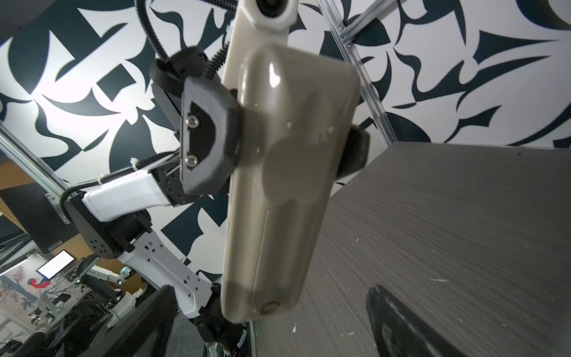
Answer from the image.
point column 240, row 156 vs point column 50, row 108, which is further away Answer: Point column 50, row 108 is the farther one.
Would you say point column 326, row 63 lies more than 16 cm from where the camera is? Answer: nope
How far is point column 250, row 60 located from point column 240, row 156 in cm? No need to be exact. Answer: I get 3 cm.
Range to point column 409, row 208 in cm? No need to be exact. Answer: I'd say 48 cm.
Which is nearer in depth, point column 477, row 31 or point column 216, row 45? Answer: Point column 477, row 31 is closest.
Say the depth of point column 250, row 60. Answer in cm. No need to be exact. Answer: Close to 7 cm.
